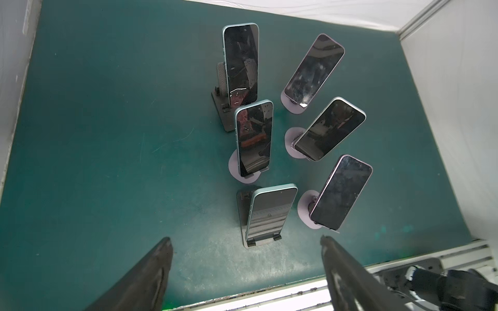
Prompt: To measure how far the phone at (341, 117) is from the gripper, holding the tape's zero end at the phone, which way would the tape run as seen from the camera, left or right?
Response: left

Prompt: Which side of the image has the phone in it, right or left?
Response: right

